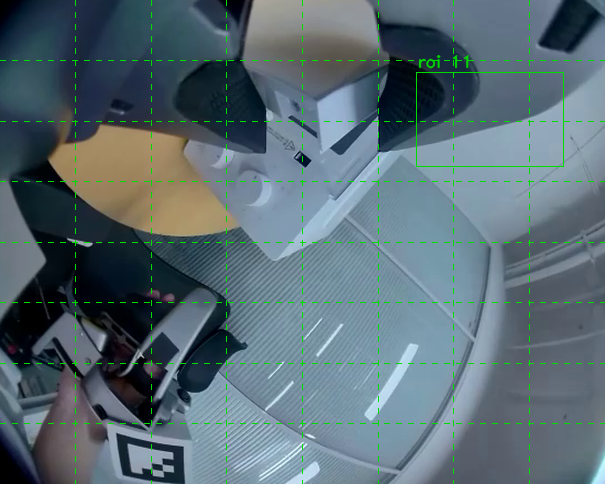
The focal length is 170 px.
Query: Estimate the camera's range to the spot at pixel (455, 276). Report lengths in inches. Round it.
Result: 39
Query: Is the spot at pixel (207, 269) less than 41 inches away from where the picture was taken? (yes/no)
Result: yes
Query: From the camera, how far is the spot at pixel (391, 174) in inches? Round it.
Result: 48
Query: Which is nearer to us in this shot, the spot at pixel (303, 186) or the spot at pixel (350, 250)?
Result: spot at pixel (303, 186)
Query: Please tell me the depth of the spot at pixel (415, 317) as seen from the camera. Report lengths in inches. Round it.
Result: 34
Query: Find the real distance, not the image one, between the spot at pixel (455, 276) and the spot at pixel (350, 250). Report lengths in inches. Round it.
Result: 37
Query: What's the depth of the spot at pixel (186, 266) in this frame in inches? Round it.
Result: 32
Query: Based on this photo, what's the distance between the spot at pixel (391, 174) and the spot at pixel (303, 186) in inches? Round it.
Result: 56
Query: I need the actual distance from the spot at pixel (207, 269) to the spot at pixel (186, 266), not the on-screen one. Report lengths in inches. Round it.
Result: 5
